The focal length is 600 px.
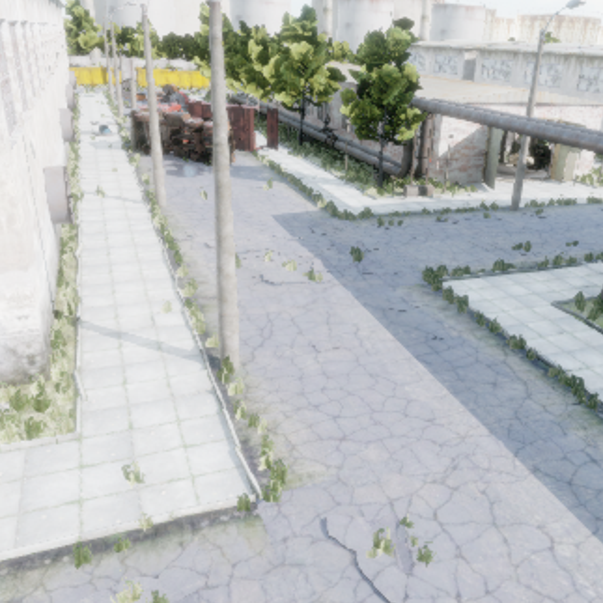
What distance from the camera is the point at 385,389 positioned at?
49.1ft

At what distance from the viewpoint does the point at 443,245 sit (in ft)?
85.0

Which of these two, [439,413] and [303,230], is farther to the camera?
[303,230]

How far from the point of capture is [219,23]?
12.7 metres

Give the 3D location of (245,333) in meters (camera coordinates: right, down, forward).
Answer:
(-1.58, 0.95, 17.83)

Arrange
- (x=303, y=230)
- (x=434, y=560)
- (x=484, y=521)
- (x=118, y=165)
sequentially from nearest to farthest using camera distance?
1. (x=434, y=560)
2. (x=484, y=521)
3. (x=303, y=230)
4. (x=118, y=165)

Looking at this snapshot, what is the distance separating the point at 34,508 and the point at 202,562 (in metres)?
3.50

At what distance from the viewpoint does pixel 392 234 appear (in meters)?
27.3

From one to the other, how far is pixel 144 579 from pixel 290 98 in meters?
40.8

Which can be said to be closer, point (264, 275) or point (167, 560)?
point (167, 560)

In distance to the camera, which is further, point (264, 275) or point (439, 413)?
point (264, 275)

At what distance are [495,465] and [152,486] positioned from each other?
22.8 ft

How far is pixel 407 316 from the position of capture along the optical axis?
1902 cm

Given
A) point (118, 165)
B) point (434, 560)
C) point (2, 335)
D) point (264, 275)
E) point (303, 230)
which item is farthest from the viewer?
point (118, 165)

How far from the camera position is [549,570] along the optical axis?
9.65 metres

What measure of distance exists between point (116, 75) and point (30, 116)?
41796 millimetres

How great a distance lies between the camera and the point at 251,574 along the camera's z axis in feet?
32.1

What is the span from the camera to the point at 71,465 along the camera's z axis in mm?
12361

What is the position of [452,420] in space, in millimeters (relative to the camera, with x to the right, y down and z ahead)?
(3576, 2814, 13675)

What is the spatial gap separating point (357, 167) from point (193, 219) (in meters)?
16.8

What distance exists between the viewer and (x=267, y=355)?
16.6 metres

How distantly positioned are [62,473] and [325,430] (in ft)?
17.6

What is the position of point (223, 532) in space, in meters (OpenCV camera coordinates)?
(-1.34, 4.08, 10.61)
